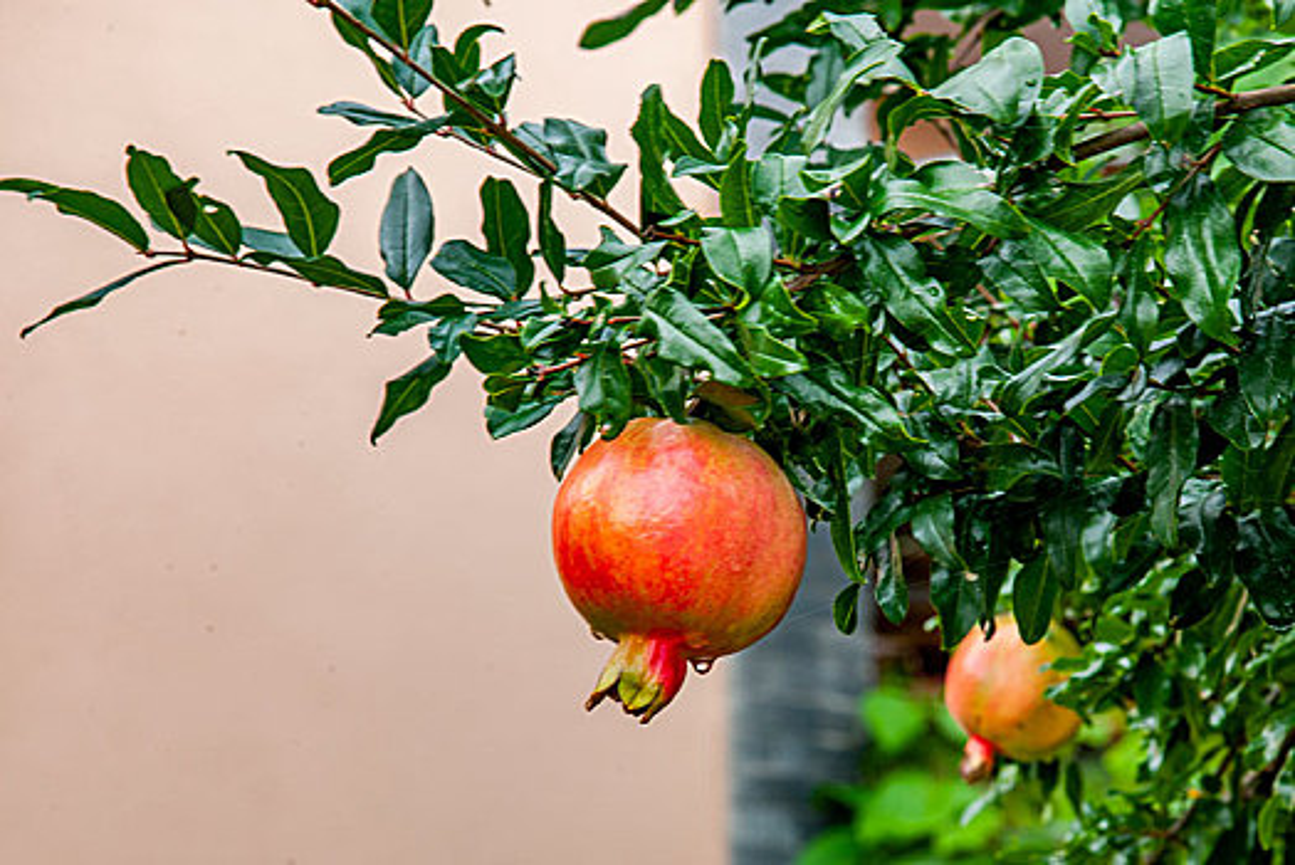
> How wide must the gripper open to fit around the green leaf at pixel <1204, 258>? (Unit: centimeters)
2.5 centimeters
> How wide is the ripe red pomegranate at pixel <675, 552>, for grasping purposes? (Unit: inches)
3.4 inches
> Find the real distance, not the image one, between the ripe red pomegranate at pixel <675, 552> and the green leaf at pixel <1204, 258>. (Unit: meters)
0.205 meters
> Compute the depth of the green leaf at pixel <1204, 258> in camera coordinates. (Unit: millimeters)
824 millimeters
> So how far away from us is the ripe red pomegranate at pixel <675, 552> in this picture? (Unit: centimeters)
83.1 centimeters
